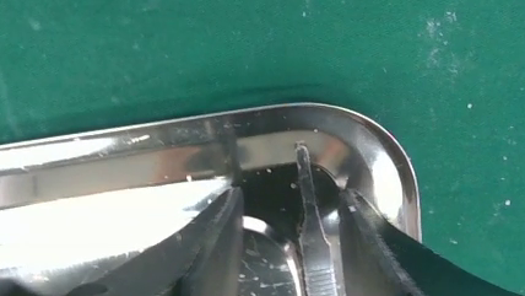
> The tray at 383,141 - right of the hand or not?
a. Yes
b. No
a. Yes
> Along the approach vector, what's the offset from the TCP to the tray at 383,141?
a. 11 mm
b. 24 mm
a. 11 mm
